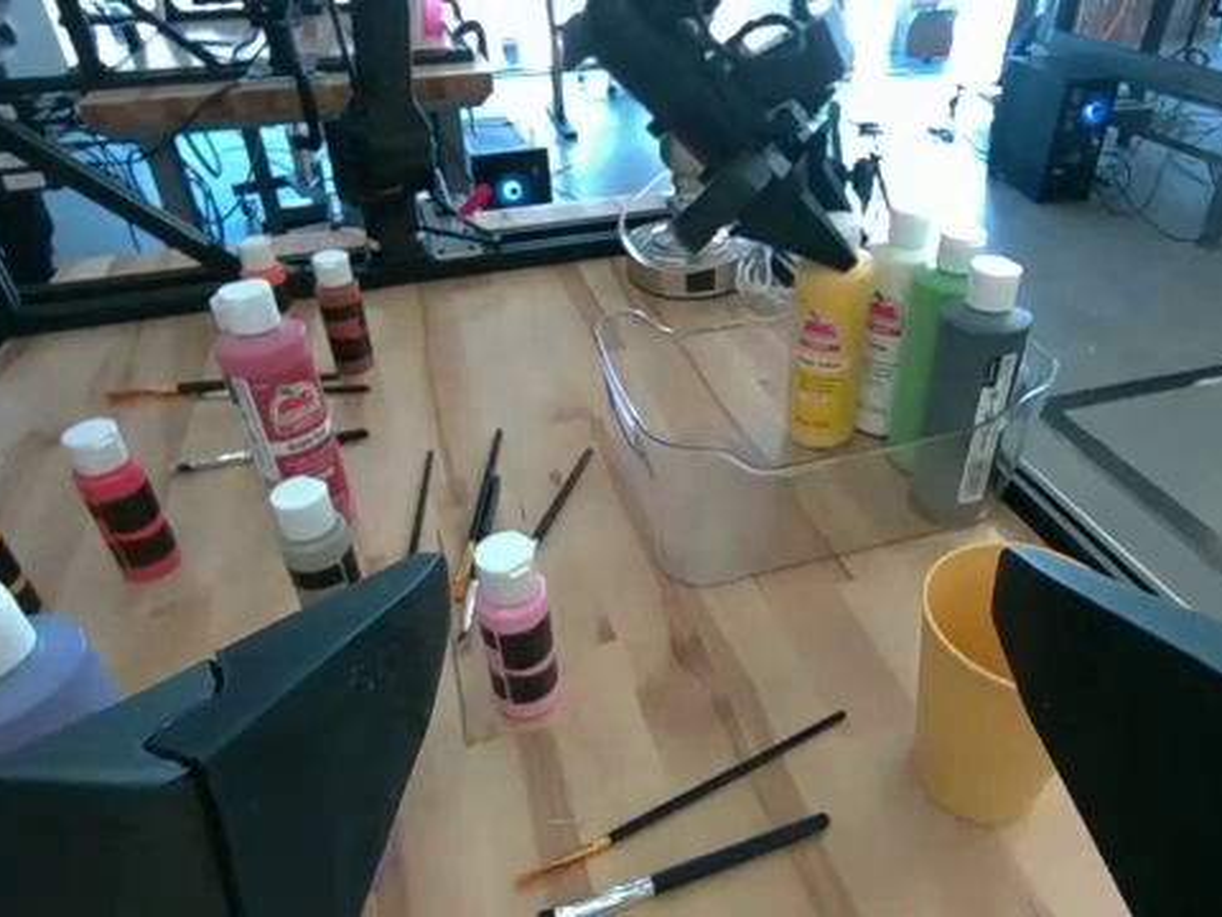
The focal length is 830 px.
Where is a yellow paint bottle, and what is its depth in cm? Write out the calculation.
Position in the image: (831, 291)
Edges: (795, 328), (863, 331)
Apparent span = sqrt((863 - 795)**2 + (331 - 328)**2) = 68 px
Actual span ~ 4.5 cm
Distance from the camera = focal length * actual span / apparent span = 830 * 4.5 / 68 = 54.9 cm
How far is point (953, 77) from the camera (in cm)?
474.7
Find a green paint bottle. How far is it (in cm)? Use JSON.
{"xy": [938, 281], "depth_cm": 48.9}
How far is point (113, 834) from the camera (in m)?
0.050
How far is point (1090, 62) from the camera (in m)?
3.245
